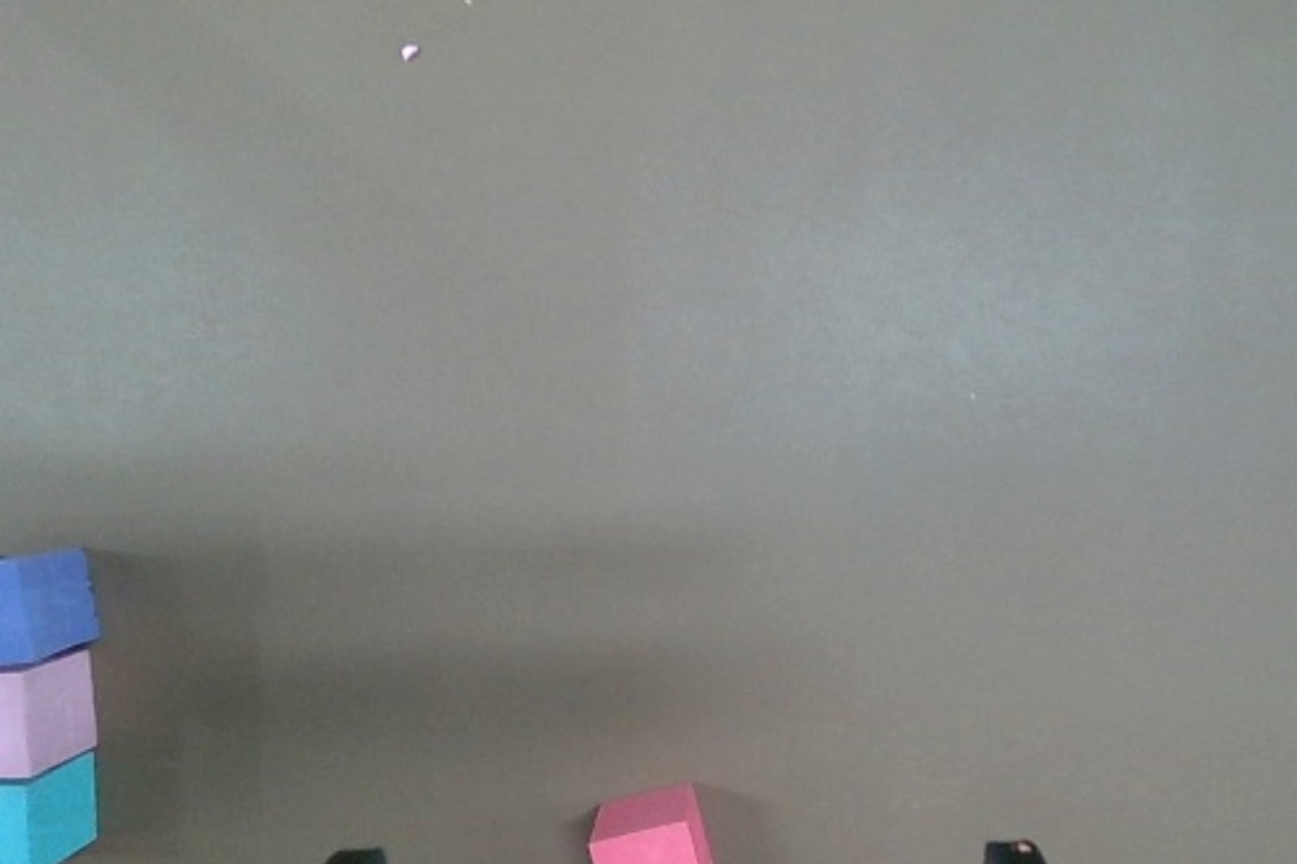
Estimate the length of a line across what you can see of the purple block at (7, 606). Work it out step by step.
Physical size ~ 6.0 cm
Endpoints: (1, 560), (15, 664)
Size in pixels = sqrt((15 - 1)**2 + (664 - 560)**2) = 105 px
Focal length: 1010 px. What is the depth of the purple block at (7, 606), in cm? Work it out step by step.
Depth = focal length * physical size / size in pixels = 1010 * 6.0 / 105 = 57.7 cm
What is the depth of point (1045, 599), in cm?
62.4
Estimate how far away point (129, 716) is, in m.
0.640
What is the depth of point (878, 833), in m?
0.639
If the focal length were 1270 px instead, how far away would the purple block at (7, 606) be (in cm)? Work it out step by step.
Depth = focal length * physical size / size in pixels = 1270 * 6.0 / 105 = 72.6 cm
